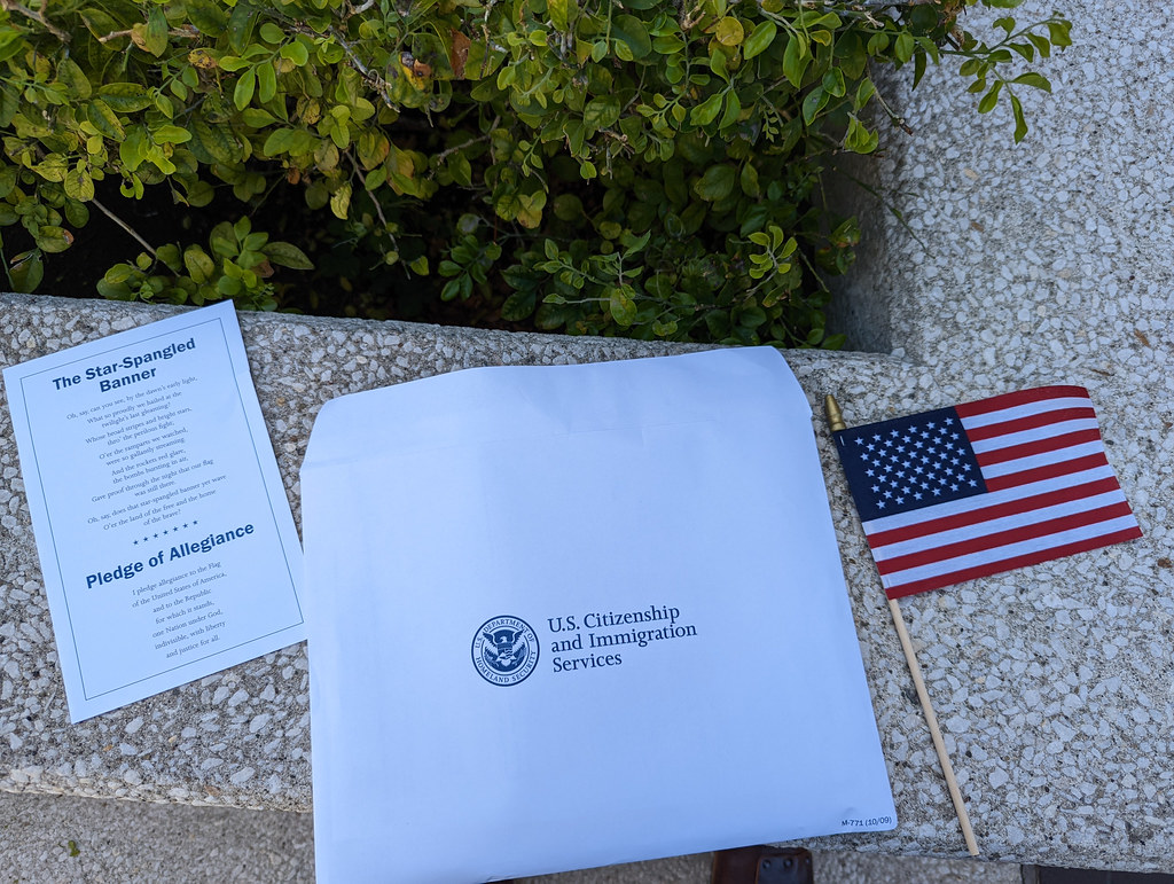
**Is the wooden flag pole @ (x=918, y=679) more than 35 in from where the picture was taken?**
no

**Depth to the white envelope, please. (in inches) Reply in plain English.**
It's 19.1 in away.

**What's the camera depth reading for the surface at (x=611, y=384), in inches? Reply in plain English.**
Looks like 20.3 in.

